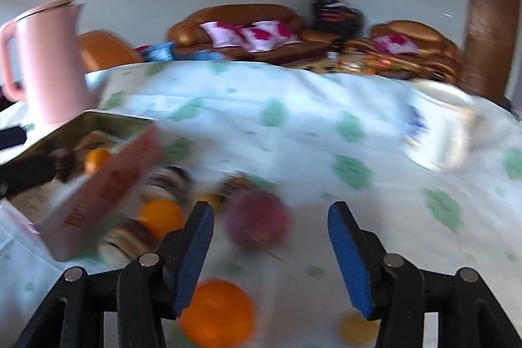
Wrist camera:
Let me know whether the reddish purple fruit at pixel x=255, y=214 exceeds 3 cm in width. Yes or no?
yes
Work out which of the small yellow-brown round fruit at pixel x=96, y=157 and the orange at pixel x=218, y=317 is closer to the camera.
orange
